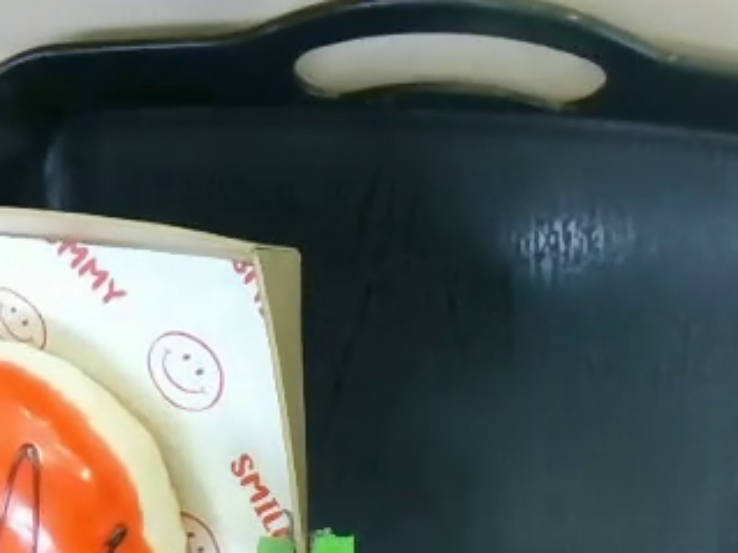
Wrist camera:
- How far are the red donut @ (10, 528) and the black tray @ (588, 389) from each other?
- 7.0 in
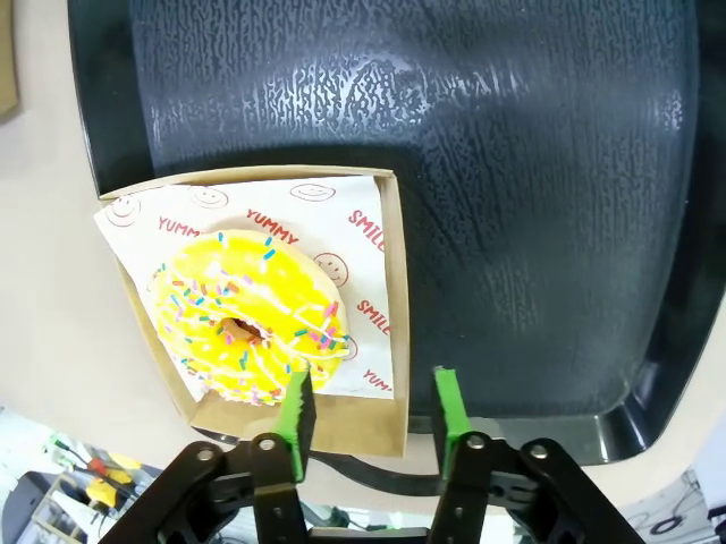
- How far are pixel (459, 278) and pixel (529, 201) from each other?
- 1.8 in
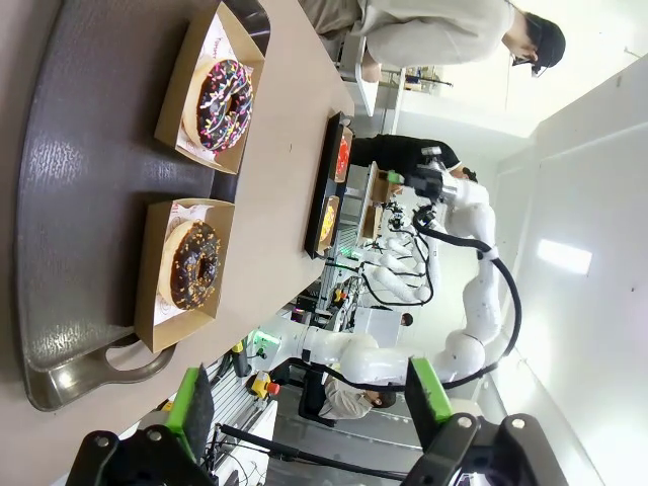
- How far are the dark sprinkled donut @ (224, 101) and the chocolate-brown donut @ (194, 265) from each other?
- 6.5 in
